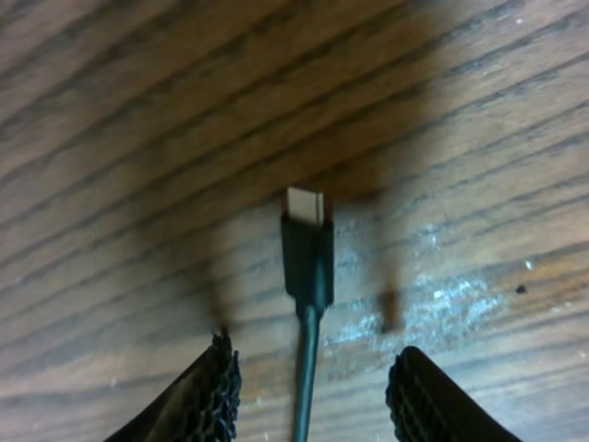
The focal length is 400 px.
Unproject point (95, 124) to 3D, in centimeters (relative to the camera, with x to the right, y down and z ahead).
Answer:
(-3.9, -1.9, 8.2)

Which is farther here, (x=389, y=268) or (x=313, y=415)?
(x=313, y=415)

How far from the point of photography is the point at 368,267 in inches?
3.68

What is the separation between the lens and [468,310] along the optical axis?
9.8cm

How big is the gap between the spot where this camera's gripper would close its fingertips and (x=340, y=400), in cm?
2.8

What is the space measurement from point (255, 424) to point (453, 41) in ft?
0.377

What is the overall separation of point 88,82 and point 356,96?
5.1 cm

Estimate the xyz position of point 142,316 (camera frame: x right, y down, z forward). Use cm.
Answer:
(-3.8, 2.4, 10.4)

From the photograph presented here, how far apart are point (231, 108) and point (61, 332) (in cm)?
7.6

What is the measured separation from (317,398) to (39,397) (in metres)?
0.080

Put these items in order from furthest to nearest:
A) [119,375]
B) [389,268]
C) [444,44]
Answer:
[119,375] → [389,268] → [444,44]

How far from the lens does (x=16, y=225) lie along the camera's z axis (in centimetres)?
9.3

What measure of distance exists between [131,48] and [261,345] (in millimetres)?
75

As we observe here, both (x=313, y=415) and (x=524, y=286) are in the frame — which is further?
(x=313, y=415)

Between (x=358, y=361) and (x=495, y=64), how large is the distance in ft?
0.261

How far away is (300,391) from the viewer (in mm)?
113

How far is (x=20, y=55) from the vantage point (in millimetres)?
76

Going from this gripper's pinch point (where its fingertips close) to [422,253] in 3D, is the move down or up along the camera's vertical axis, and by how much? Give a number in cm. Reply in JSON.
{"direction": "up", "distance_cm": 2.7}

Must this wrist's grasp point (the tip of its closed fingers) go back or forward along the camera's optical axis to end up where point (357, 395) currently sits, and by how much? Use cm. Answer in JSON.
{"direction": "forward", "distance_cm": 1.9}

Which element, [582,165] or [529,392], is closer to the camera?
[582,165]

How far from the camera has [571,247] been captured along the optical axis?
0.088 meters

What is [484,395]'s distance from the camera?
11.2 centimetres

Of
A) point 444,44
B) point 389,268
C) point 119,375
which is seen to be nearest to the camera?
point 444,44

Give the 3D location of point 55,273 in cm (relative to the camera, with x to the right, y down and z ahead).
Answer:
(-5.7, 1.2, 9.9)

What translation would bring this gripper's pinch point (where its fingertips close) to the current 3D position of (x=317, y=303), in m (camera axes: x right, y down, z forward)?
(-0.002, -0.014, 0.003)

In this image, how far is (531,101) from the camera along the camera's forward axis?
7.4 cm

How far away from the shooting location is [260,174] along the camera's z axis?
8.4 centimetres
